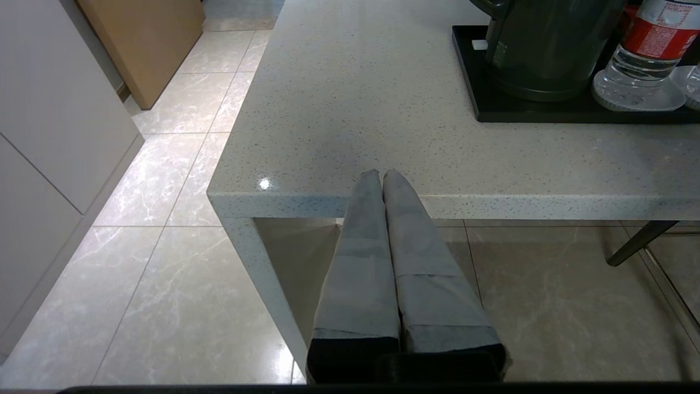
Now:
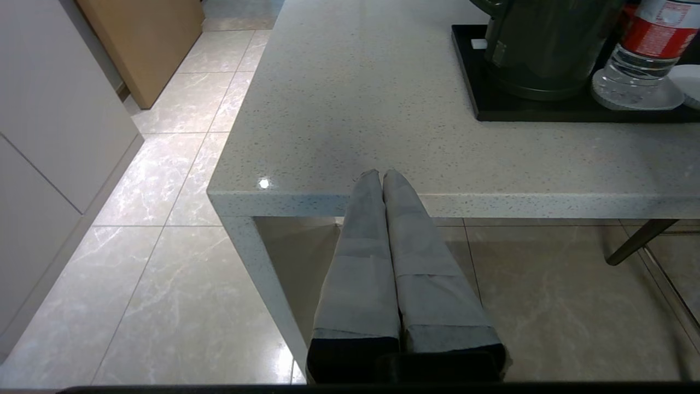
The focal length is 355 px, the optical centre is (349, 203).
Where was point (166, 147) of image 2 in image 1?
[167, 147]
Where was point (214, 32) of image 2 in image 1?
[215, 32]
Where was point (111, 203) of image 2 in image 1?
[111, 203]
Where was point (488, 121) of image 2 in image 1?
[488, 122]
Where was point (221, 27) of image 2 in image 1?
[222, 27]
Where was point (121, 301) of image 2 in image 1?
[121, 302]
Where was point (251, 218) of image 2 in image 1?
[251, 219]
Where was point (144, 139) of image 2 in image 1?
[145, 139]
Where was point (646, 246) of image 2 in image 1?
[647, 247]
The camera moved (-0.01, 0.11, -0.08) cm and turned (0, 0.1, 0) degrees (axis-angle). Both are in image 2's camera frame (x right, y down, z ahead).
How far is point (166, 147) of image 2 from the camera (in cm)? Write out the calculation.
Match in image 1: (167, 147)
Lens distortion: small
Without the rotation = (167, 147) rotated by (0, -0.1, 0) degrees = (166, 147)
Parallax in x = 166 - 166 = 0 px, too small to triangulate
Depth by eye ≈ 174.5 cm
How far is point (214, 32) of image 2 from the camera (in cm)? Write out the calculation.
Match in image 1: (215, 32)
Lens distortion: small
Without the rotation = (215, 32) rotated by (0, -0.1, 0) degrees = (214, 32)
Parallax in x = 214 - 214 = 0 px, too small to triangulate
Depth by eye ≈ 258.8 cm
